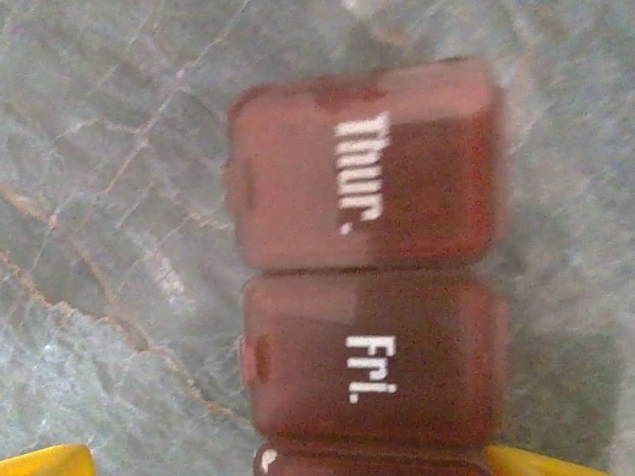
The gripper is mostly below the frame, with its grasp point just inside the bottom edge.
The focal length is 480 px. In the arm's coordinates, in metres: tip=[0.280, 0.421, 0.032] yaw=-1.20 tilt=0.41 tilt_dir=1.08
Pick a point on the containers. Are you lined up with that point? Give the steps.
Containers: at (371, 329)
Going straight down, the gripper lands at: (285, 468)
Gap right in the picture ≈ 0.017 m
Gap up in the picture ≈ 0.032 m
Picture right, in the arm's axes = (cos(yaw), sin(yaw)) = (cos(-1.20), sin(-1.20)) = (0.362, -0.932)
Picture up, in the arm's axes = (-sin(yaw), cos(yaw)) = (0.932, 0.362)
Move = gap right × picture right + gap up × picture up = 0.017 × (0.362, -0.932) + 0.032 × (0.932, 0.362) = (0.036, -0.004) m
Goal = tip + move = (0.280, 0.421) + (0.036, -0.004) = (0.316, 0.417) m
Distance to move = √(0.036² + (-0.004)²) = 0.036 m
Lined up (within 0.02 m)? 0.036 ≥ 0.02, so no
